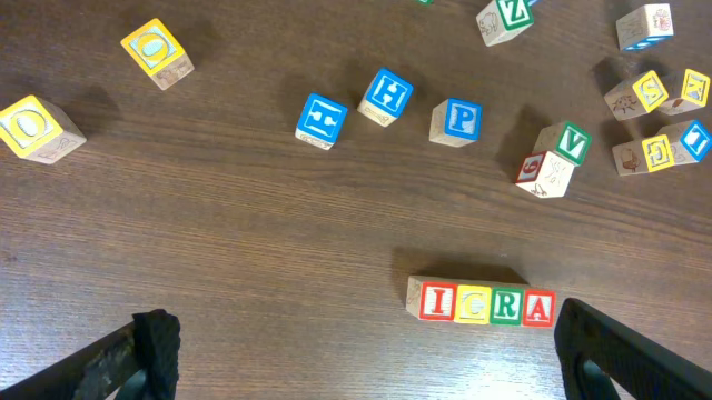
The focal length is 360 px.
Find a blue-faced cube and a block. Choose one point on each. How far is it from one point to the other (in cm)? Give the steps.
Blue-faced cube: pixel (389, 92), depth ≈ 28.0 cm
Block: pixel (157, 51), depth ≈ 24.6 cm
Difference across the image ≈ 16.4 cm
Depth difference = 28.0 - 24.6 = 3.4 cm
Total distance = √(difference across the image² + depth difference²) = √(16.4² + 3.4²) = 16.7 cm
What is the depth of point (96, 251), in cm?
26.1
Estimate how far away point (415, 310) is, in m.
0.29
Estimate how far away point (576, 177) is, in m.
0.35
